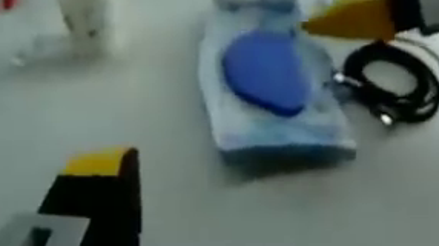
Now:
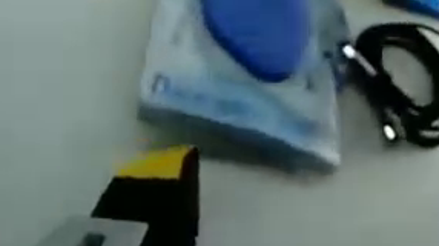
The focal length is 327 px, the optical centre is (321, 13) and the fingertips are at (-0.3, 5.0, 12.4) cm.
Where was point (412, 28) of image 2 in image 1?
[381, 44]
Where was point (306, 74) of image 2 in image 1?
[315, 102]
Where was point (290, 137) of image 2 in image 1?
[319, 141]
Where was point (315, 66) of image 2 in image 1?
[320, 95]
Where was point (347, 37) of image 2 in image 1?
[335, 67]
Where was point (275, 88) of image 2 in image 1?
[298, 118]
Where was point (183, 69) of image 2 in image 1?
[235, 124]
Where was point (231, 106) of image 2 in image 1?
[273, 135]
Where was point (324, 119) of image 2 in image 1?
[338, 125]
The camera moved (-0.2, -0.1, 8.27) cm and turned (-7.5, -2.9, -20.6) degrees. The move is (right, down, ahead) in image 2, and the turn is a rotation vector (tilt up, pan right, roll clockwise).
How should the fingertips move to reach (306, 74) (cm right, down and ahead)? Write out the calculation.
Match in image 1: (315, 102)
Lens distortion: too large to triangulate
Depth by eye ≈ 19.3 cm
Right of the camera = (x - centre x) × depth / focal length = (306 - 321) × 19.3 / 327 = -0.9 cm
Down from the camera = (y - centre y) × depth / focal length = (74 - 13) × 19.3 / 327 = 3.6 cm
From the fingertips = (right, down, depth) - fingertips = (-0.9, 3.6, 19.3) - (-0.3, 5.0, 12.4) = (-0.6, -1.4, 6.9) cm
Would closing now pinch that exact spot? no
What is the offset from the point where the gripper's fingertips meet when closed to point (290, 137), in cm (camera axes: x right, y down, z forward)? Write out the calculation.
Match in image 1: (319, 141)
Lens distortion: small
Without the rotation = (319, 141) rotated by (7.5, 2.9, 20.6) degrees = (299, 89)
Shift in y = 89 - 137 = -48 px
Pixels from centre = 89 - 13 = 76 px
Depth = (focal length × move down - pixels from centre × move ahead) / shift = (327 × (-0.1) - 76 × 8.27) / (-48) = (-32.7 - 628.52) / (-48) = -661.22 / (-48) = 13.8 cm
Right of the camera ≈ -1.4 cm
Down from the camera ≈ 5.6 cm
From the fingertips = (right, down, depth) - fingertips = (-1.4, 5.6, 13.8) - (-0.3, 5.0, 12.4) = (-1.1, 0.6, 1.4) cm
Would closing now pinch that exact spot? maybe
